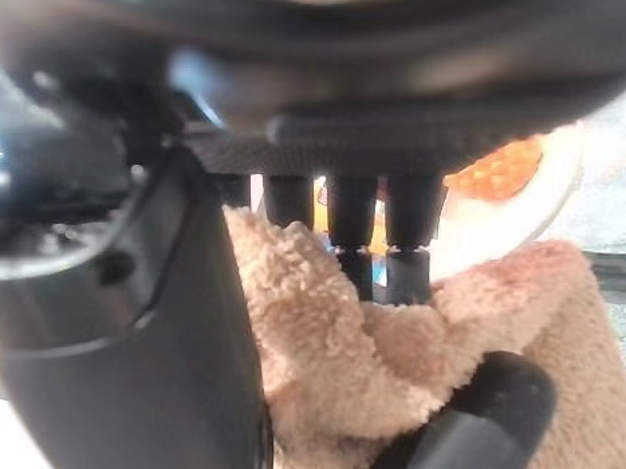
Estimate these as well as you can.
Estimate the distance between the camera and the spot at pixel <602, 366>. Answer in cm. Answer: Relative to the camera, the spot at pixel <602, 366> sits at a depth of 8.6 centimetres.
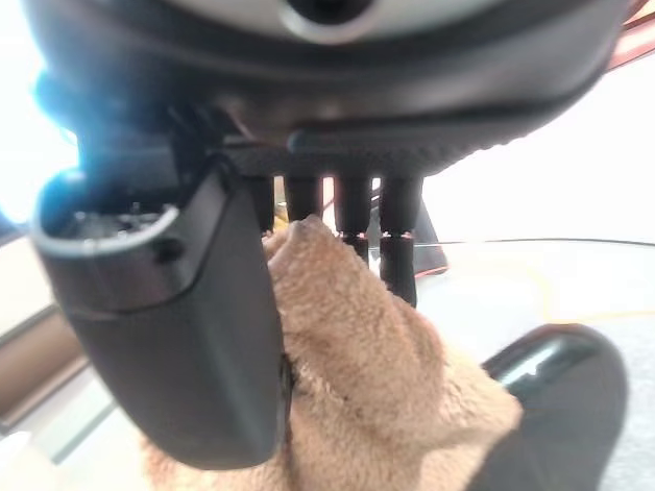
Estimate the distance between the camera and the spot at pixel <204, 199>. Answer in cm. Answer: Relative to the camera, the spot at pixel <204, 199> sits at a depth of 4.7 centimetres.
